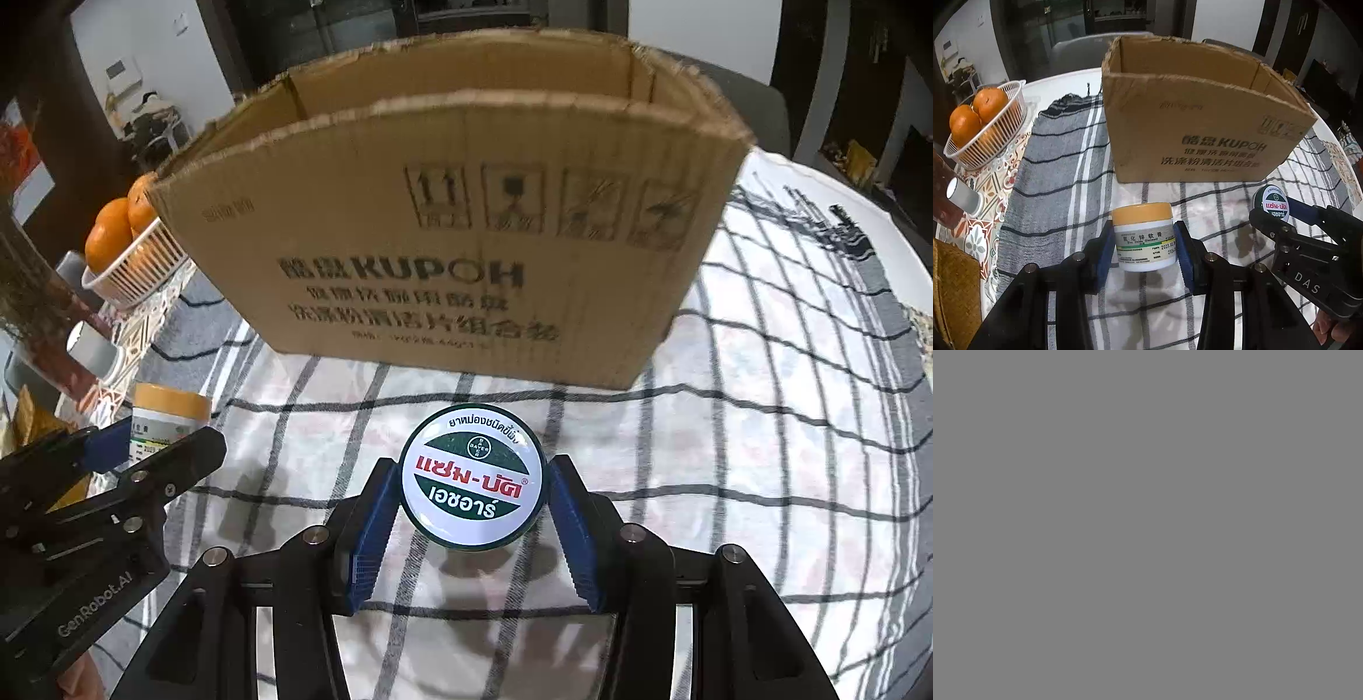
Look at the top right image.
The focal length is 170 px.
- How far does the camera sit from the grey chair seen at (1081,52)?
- 415 millimetres
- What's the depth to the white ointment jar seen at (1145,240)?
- 90 millimetres
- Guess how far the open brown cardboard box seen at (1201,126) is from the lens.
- 135 millimetres
